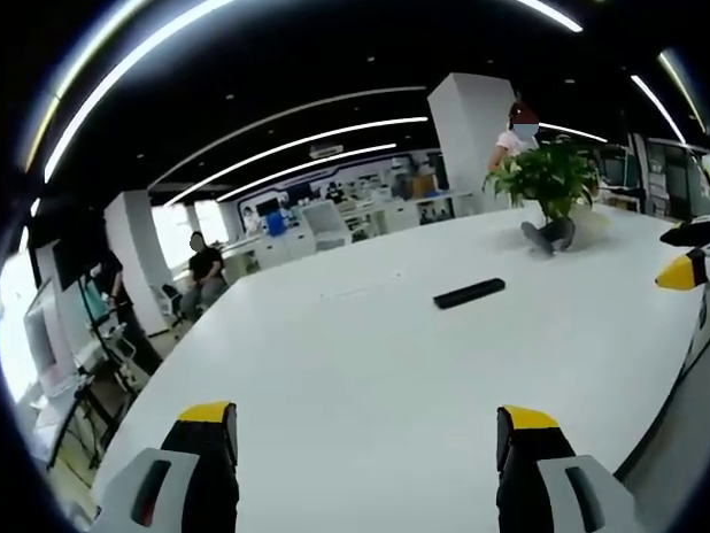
Question: Please report the distance between the lens and the large white table at pixel x=369, y=370. Roughly is fine. Say it as you would aloud.
Answer: Thirty-one centimetres.

Question: Which is the more distant of the potted green plant at pixel x=552, y=184 and the point at x=363, y=186?
Answer: The point at x=363, y=186.

Question: Would you say the slim black remote control at pixel x=470, y=293 is behind the point at x=355, y=395, depth-wise, from the camera's view? Yes or no?
Answer: Yes.

Question: Tell me the distance from the viewpoint to the point at x=198, y=165. Roughly is fine. Say it as you would aloud.
Answer: Three hundred seventy-nine centimetres.

Question: Measure how much further back the point at x=370, y=92 is relative to the point at x=295, y=347. Roughly is fine. Say it as you would aloud.
Answer: Two hundred seventy centimetres.

Question: Tell which is farther away: the point at x=286, y=264 or the point at x=562, y=391.
Answer: The point at x=286, y=264.

